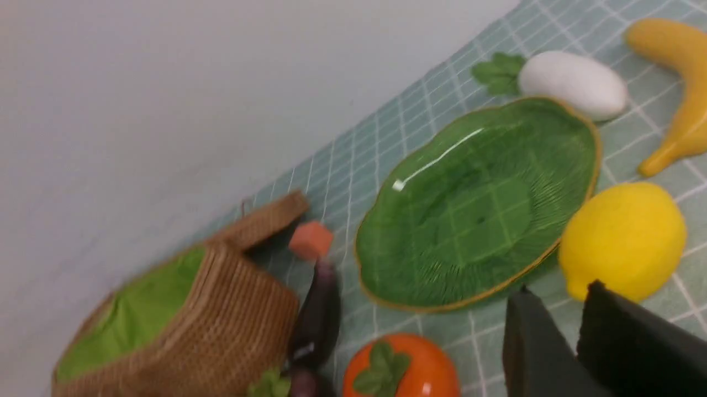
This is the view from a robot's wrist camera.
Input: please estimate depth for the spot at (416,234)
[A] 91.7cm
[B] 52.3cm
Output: B
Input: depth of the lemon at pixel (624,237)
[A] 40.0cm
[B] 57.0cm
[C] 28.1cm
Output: C
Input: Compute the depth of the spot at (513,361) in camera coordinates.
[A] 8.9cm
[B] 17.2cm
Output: A
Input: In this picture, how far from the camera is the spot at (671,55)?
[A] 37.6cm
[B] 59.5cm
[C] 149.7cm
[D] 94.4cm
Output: A
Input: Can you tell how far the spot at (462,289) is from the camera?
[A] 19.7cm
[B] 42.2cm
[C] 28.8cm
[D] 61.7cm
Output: B
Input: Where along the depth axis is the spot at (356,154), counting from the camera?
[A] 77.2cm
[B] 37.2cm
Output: A
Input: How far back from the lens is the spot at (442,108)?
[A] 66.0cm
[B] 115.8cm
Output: A
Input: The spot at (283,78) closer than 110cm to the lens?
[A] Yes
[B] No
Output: A
